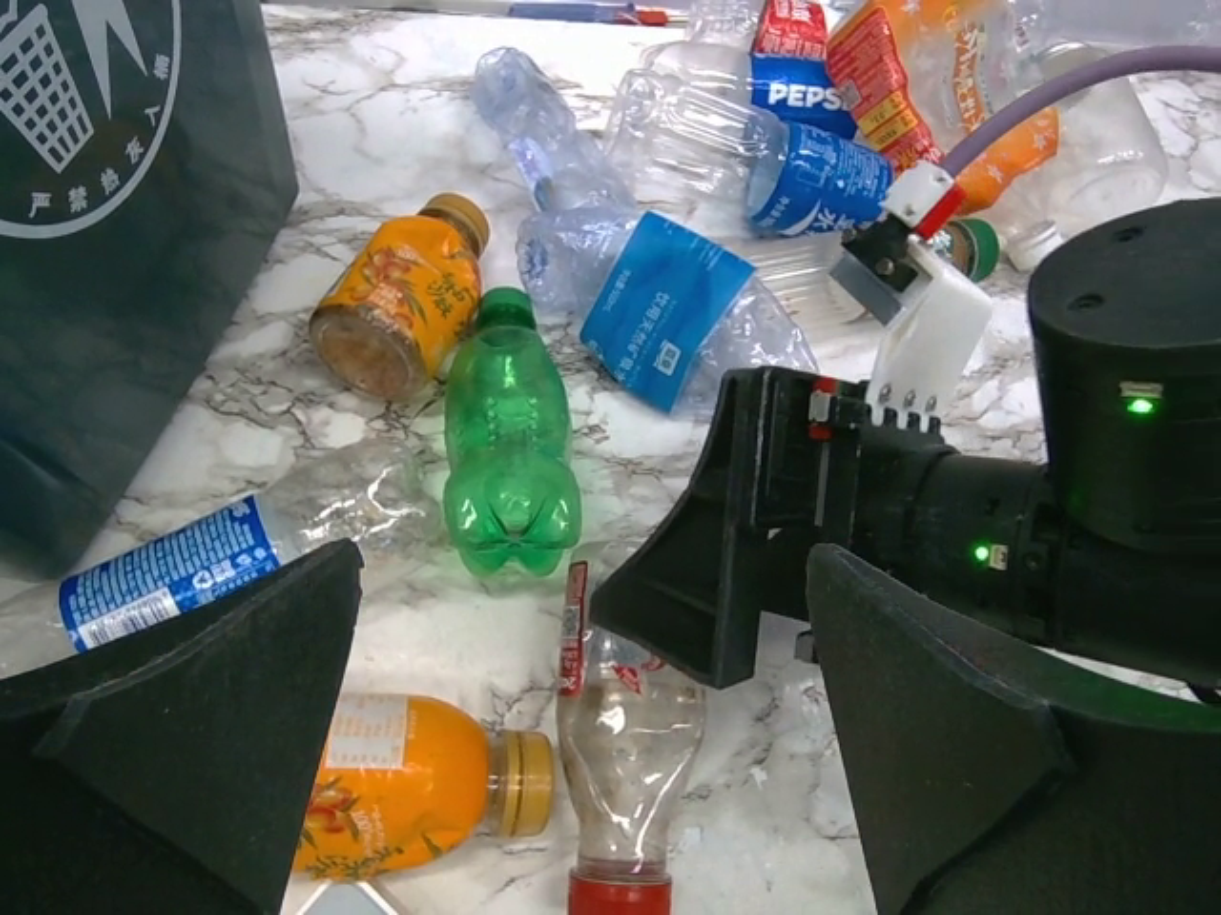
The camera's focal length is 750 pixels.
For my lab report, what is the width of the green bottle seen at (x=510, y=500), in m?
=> Somewhere near 0.056 metres.
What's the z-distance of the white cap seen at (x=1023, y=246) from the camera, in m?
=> The camera is 0.478 metres from the white cap seen at (x=1023, y=246).
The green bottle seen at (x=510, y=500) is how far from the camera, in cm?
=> It's about 30.4 centimetres away.
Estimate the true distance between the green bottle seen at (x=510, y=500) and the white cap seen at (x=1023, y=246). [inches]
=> About 15.1 inches.
